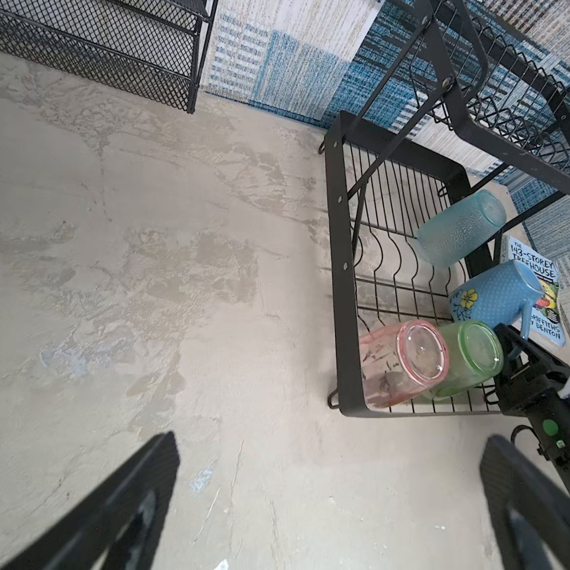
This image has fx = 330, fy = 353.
<question>If a wipe transition reveals the image starting from the left edge, is the gripper revealed before or after the blue mug?
Options: before | after</question>
<answer>before</answer>
<question>If the blue mug slid a bit rightward in the camera's view, would the room between it and the gripper become smaller or larger?
Options: larger | smaller</question>
<answer>larger</answer>
